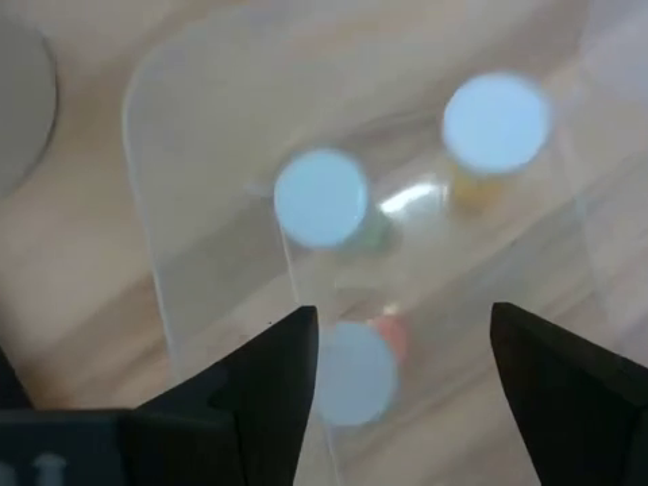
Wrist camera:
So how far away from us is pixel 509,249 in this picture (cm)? Approximately 16.5 cm.
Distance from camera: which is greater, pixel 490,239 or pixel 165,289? Pixel 165,289.
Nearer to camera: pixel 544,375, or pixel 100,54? Pixel 544,375.
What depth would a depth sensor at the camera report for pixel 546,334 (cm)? Approximately 8.1 cm.
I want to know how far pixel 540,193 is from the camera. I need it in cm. Approximately 16.3 cm.
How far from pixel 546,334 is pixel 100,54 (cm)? Approximately 22.3 cm.
